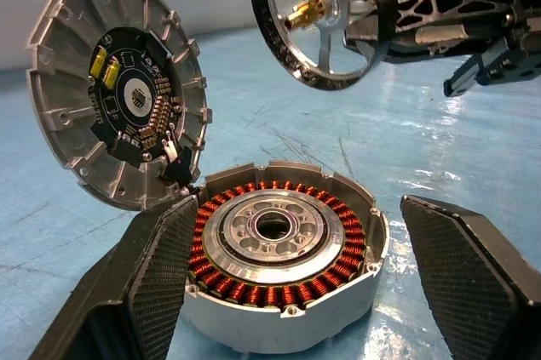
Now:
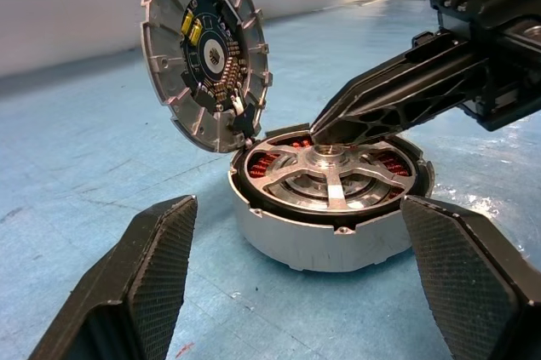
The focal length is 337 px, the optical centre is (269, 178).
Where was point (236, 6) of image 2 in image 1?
[164, 38]
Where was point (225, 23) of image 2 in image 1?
[151, 58]
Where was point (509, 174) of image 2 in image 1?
hidden
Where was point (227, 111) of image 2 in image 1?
[157, 159]
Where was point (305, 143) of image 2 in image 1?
[250, 186]
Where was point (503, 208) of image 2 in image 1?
hidden
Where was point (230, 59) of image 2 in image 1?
[159, 98]
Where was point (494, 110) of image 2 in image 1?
moved
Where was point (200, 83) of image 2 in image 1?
[120, 132]
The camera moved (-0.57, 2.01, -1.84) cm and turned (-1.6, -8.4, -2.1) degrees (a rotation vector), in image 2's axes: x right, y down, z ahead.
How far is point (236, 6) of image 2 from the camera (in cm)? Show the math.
Same point in image 1: (164, 38)
Lens distortion: small
Without the rotation = (164, 38) rotated by (1.6, 8.4, 2.1) degrees = (220, 29)
Shift in y = 29 - 6 = 23 px
Pixels from centre = 29 - 178 = -149 px
Depth = (focal length · move down - pixels from centre · move ahead) / shift = (337 · 2.01 - (-149) · (-1.84)) / 23 = (677.37 - 274.16) / 23 = 403.21 / 23 = 17.5 cm
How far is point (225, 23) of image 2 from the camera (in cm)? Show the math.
Same point in image 1: (151, 58)
Lens distortion: small
Without the rotation = (151, 58) rotated by (1.6, 8.4, 2.1) degrees = (208, 49)
Shift in y = 49 - 23 = 26 px
Pixels from centre = 49 - 178 = -129 px
Depth = (focal length · move down - pixels from centre · move ahead) / shift = (337 · 2.01 - (-129) · (-1.84)) / 26 = (677.37 - 237.36) / 26 = 440.01 / 26 = 16.9 cm
